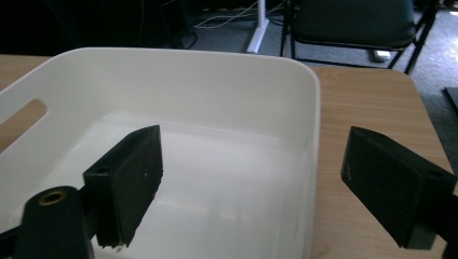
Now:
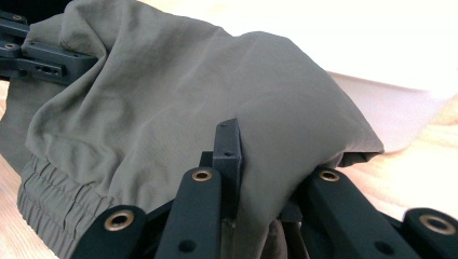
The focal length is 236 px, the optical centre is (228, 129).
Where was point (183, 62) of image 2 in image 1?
out of view
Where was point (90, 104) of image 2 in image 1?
out of view
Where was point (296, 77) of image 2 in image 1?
out of view
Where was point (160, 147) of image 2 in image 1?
out of view
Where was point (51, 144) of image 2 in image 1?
out of view
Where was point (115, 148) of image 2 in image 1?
out of view
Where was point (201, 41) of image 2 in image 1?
out of view
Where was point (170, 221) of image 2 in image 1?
on the gripper
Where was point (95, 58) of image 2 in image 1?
out of view
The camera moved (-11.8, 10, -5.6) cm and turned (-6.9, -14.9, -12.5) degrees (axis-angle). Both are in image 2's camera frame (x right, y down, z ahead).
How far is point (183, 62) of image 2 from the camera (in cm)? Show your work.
Same point in image 1: out of view, so can't triangulate
Depth ≈ 16.5 cm
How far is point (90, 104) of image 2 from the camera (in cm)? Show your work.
Same point in image 1: out of view, so can't triangulate
Depth ≈ 16.0 cm
